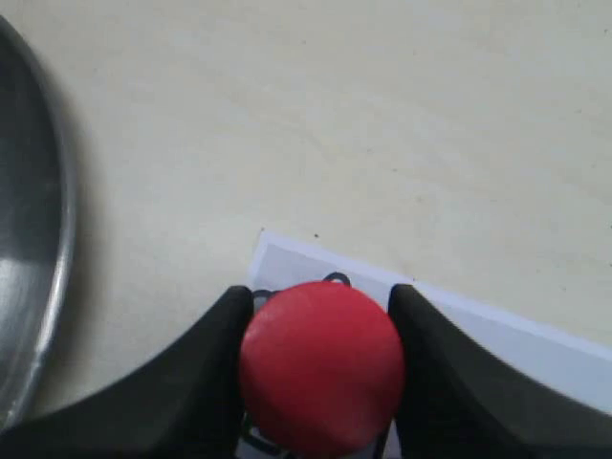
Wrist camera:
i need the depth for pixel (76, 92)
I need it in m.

0.182 m.

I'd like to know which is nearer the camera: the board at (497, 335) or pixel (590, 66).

The board at (497, 335).

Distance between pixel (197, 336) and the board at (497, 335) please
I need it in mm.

103 mm.

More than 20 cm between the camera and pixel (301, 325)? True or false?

False.

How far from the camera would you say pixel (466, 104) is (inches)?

7.1 in.

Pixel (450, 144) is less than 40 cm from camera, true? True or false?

True.

